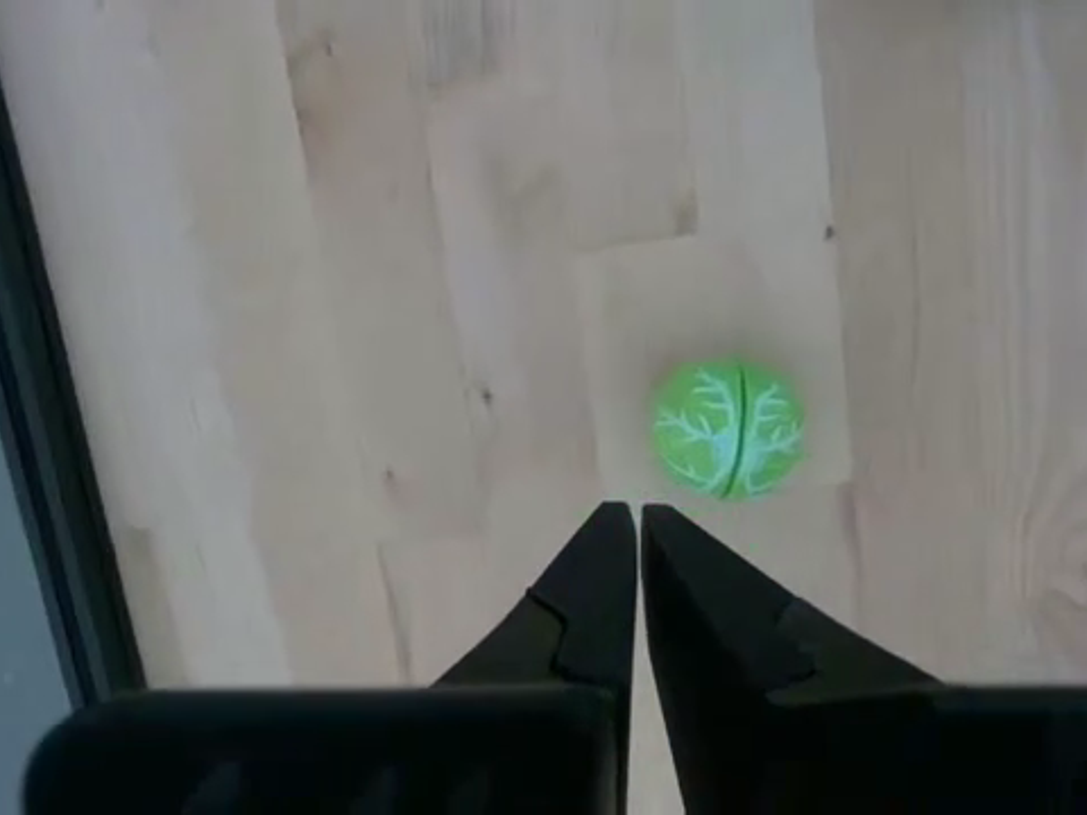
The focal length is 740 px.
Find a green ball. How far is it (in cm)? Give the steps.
Pixel: (728, 406)
Edges: (653, 430), (802, 430)
Size in pixels = 802 - 653 = 149 px
Physical size ≈ 4.8 cm
Distance from the camera = focal length × physical size / size in pixels = 740 × 4.8 / 149 = 23.8 cm
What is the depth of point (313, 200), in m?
0.274
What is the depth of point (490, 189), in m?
0.268
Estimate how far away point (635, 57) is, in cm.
25.6
